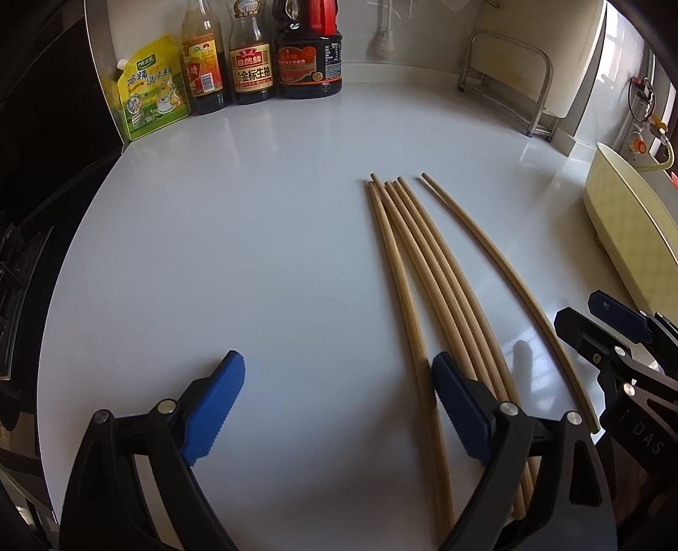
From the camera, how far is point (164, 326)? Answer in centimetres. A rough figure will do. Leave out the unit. 13
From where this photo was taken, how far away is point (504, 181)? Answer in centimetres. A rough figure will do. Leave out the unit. 21
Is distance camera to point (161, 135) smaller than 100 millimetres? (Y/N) N
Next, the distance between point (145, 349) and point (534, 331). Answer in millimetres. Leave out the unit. 235
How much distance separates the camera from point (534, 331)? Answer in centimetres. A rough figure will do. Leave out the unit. 12
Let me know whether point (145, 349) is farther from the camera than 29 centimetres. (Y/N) N
